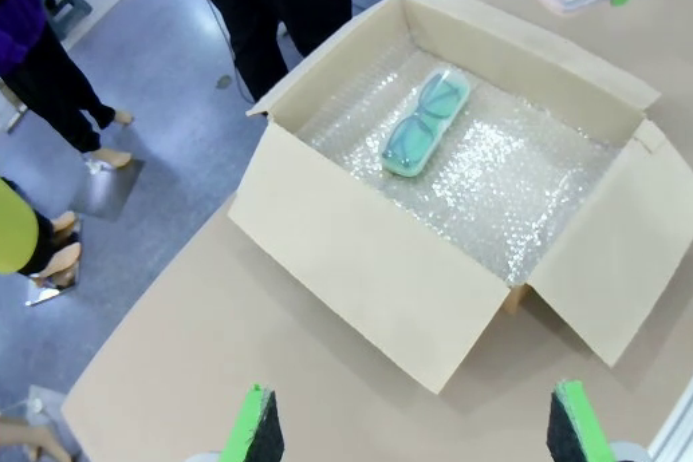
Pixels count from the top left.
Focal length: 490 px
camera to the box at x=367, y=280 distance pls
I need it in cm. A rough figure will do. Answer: 48 cm
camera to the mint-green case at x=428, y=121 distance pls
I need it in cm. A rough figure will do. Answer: 59 cm
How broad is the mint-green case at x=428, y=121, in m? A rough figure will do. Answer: 0.05 m
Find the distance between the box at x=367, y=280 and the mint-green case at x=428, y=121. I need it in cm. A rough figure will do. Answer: 23 cm
